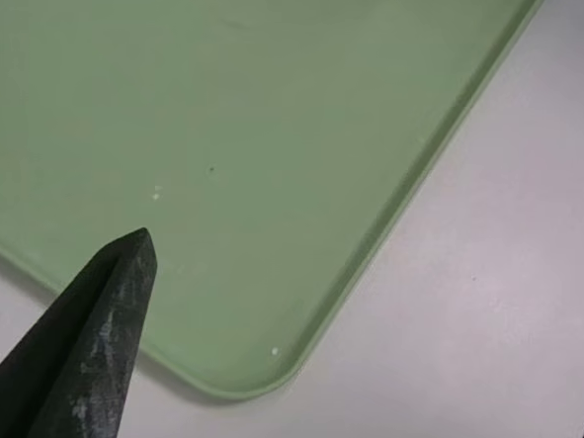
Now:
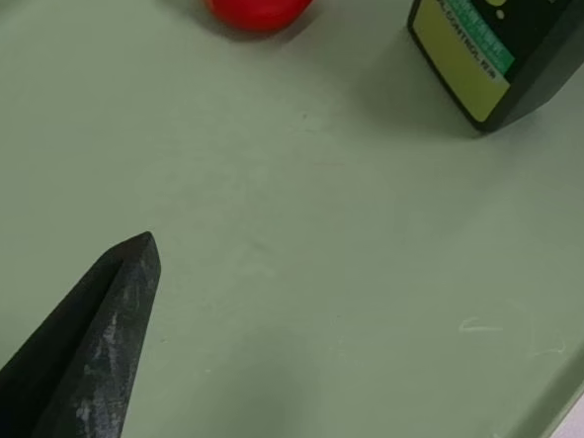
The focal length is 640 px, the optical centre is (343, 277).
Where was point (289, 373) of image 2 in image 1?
[265, 104]
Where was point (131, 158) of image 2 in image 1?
out of view
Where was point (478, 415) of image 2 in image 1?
[402, 125]
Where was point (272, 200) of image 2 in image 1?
out of view
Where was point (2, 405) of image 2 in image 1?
on the gripper
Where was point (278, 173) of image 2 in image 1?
out of view
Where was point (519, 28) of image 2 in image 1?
out of view
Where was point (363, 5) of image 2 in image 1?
out of view
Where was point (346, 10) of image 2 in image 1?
out of view
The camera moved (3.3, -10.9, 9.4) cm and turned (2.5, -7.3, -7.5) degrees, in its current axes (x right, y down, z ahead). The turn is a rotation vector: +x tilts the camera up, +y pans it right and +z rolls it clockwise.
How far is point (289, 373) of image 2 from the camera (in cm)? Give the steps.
Same point in image 1: (265, 104)
Lens distortion: small
Corrected for the turn = (265, 104) rotated by (-2.5, 7.3, 7.5) degrees = (368, 131)
Disparity in y = 131 − 373 = -242 px
Pixels from centre = 131 − 277 = -146 px
Depth = (focal length × move down − pixels from centre × move ahead) / disparity = (640 × (-10.9) − (-146) × 9.4) / (-242) = (-6976 − (-1372.4)) / (-242) = -5603.6 / (-242) = 23.2 cm
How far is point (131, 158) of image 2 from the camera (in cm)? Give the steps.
Same point in image 1: out of view, so can't triangulate
Estimated depth ≈ 24.3 cm
